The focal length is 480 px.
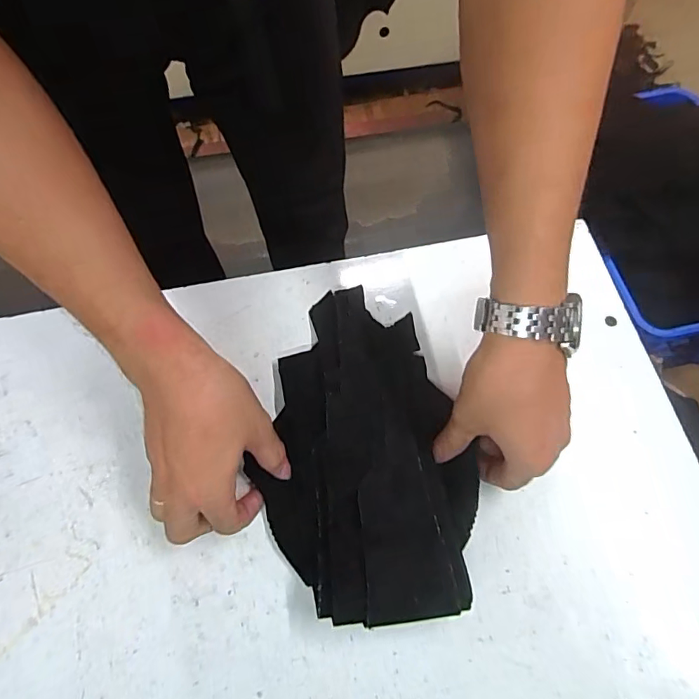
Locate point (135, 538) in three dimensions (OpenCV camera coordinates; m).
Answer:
(-0.168, 0.149, 0.381)

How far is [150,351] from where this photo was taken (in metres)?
0.297

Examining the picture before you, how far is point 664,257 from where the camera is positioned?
0.980 m

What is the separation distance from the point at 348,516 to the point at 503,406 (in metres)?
0.137

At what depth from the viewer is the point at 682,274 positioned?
96.6cm

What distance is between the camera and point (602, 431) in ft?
1.328

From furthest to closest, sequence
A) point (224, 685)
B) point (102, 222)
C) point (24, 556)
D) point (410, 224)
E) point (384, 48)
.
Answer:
point (384, 48)
point (410, 224)
point (24, 556)
point (224, 685)
point (102, 222)

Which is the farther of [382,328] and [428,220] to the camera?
[428,220]

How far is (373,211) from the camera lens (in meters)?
1.260

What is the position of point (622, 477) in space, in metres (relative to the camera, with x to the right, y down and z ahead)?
(0.220, 0.103, 0.389)

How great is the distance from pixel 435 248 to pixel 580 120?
220 mm

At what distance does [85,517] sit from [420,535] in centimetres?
26.5

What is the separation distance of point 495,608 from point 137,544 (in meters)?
0.277

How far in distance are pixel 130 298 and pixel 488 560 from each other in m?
0.316

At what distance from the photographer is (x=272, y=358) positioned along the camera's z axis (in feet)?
1.437

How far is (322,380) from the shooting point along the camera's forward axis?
0.402 meters

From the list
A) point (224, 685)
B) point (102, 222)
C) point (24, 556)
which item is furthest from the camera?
point (24, 556)

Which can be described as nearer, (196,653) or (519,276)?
(519,276)

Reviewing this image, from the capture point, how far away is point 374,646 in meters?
0.347

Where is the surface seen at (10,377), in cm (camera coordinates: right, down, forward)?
(-30.6, 2.5, 43.7)

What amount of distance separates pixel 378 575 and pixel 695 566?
236 mm

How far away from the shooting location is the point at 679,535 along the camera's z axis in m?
0.362
